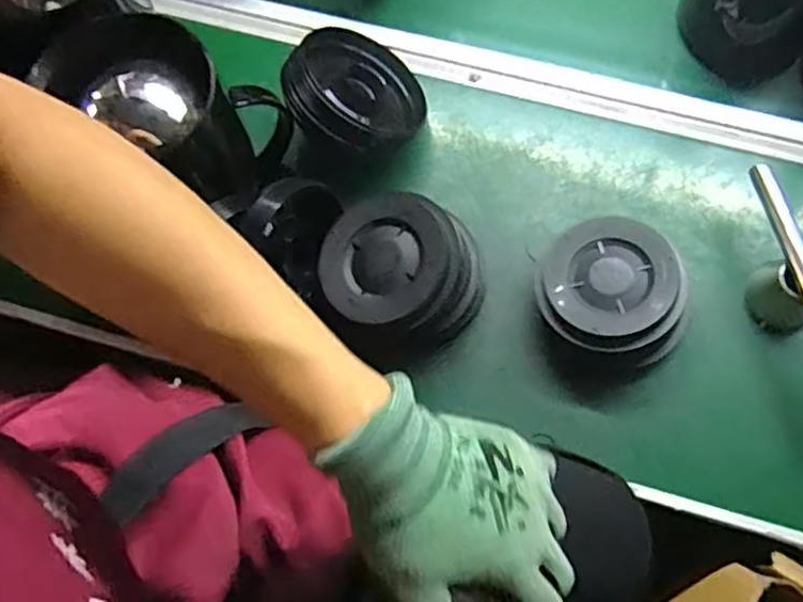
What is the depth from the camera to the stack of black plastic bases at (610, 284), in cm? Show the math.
Opposite edges: (534, 293), (687, 293)
True size across the view ≈ 12.9 cm
Size in pixels = 687 - 534 = 153 px
Focal length ≈ 720 px
Distance from the camera = focal length * true size / size in pixels = 720 * 12.9 / 153 = 60.7 cm
